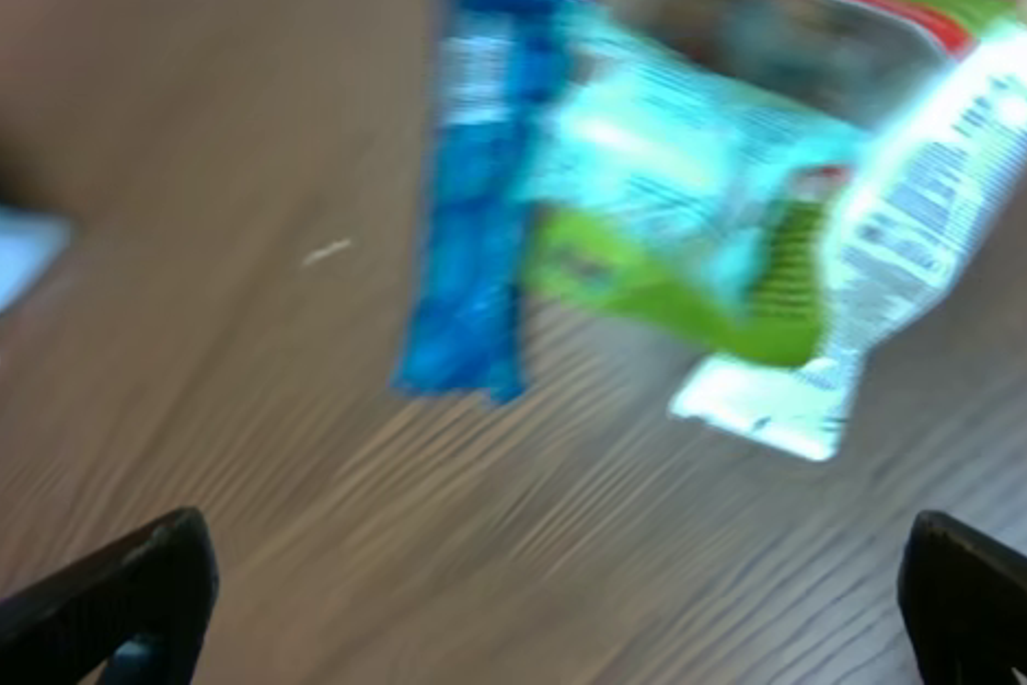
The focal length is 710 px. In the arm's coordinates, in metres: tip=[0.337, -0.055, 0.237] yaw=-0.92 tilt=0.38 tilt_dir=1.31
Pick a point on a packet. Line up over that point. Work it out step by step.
Packet: at (504, 64)
Going straight down, the gripper lands at: (671, 315)
Error right in the picture: about -0.076 m
Error up in the picture: about 0.102 m
Picture right, in the arm's axes = (cos(yaw), sin(yaw)) = (cos(-0.92), sin(-0.92)) = (0.606, -0.796)
Picture up, in the arm's axes = (-sin(yaw), cos(yaw)) = (0.796, 0.606)
Move = error right * picture right + error up * picture up = -0.076 * (0.606, -0.796) + 0.102 * (0.796, 0.606) = (0.035, 0.122) m
Target = tip + move = (0.337, -0.055) + (0.035, 0.122) = (0.372, 0.067) m
Distance to move = sqrt(0.035^2 + 0.122^2) = 0.127 m
Already lined up (within 0.02 m)? 0.127 >= 0.02, so no
